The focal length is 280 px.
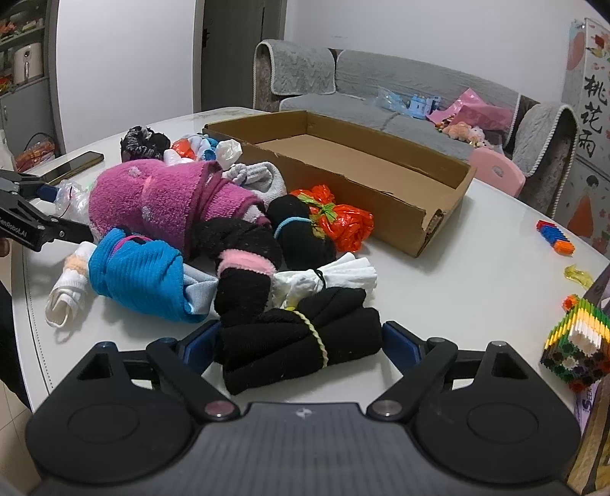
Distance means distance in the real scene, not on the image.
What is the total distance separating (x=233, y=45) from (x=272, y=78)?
1145mm

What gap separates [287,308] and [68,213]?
24.6cm

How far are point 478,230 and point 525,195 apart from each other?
859 millimetres

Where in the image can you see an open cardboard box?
(439, 214)

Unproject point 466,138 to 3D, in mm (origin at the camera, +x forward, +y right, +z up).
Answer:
(993, 702, 525)

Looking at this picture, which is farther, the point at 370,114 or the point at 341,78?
the point at 341,78

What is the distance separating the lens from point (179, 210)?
0.551 feet

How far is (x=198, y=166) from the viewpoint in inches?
7.13

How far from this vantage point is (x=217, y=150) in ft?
0.869

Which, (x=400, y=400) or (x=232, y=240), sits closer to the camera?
(x=400, y=400)

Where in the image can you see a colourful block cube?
(576, 355)

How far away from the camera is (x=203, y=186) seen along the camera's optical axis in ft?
0.580

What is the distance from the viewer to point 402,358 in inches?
4.49

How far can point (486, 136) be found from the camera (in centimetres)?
106.9

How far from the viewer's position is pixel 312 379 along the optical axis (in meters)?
0.141

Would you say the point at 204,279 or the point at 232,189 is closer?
the point at 204,279

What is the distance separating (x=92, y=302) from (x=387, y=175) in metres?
0.367

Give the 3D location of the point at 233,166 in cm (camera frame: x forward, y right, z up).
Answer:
(22.3, -5.8, 7.8)

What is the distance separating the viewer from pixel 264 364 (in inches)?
4.55
